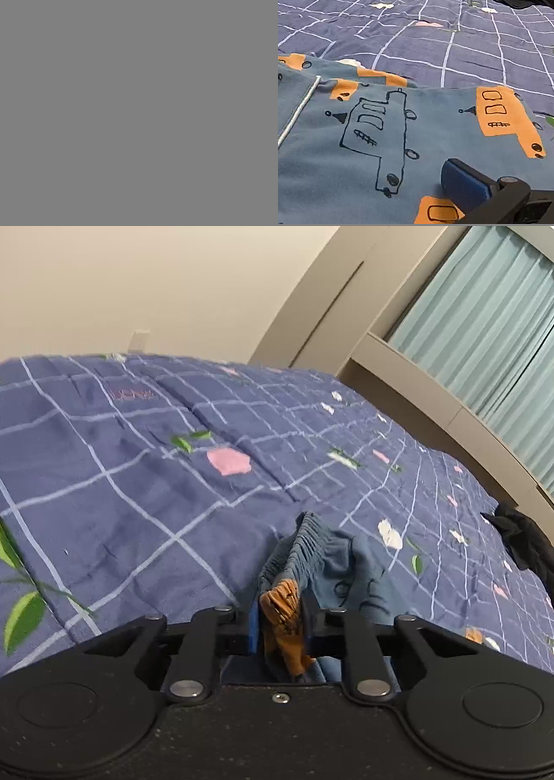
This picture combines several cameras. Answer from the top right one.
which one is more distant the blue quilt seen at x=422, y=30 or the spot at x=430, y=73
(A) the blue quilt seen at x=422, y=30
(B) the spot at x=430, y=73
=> (A)
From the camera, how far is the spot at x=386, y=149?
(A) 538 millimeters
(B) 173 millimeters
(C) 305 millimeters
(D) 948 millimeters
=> (B)
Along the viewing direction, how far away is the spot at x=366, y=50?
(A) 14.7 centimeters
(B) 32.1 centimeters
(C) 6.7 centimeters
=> (B)
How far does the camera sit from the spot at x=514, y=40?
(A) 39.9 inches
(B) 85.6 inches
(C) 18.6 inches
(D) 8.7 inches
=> (C)
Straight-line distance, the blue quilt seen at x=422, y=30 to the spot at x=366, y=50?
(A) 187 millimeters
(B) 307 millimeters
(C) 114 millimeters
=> (C)
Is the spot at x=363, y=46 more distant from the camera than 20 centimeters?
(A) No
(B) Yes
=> (B)
